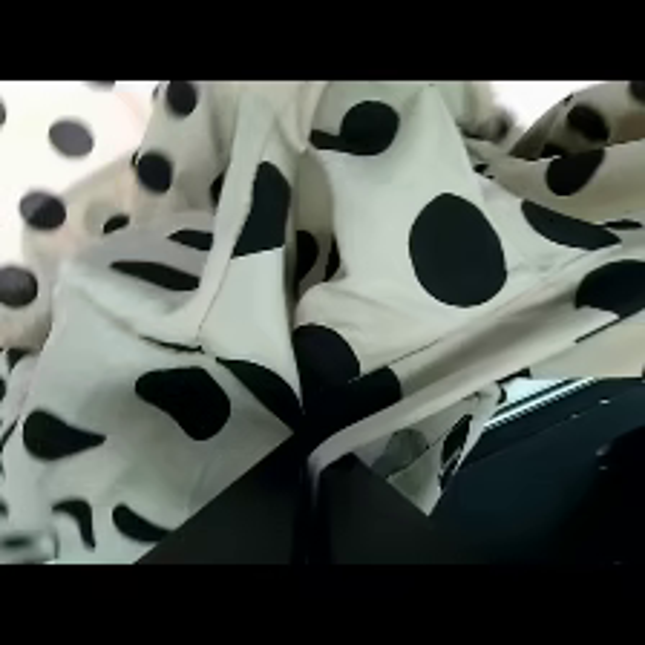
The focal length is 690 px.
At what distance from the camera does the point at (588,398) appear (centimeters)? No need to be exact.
It's roughly 61 cm from the lens.
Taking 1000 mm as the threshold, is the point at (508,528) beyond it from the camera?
No
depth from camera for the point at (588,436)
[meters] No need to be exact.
I'd say 0.62 m.
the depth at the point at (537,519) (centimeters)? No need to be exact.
60 cm from the camera.
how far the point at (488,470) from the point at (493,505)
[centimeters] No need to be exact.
I get 3 cm.
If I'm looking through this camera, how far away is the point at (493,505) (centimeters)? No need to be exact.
Its depth is about 59 cm.
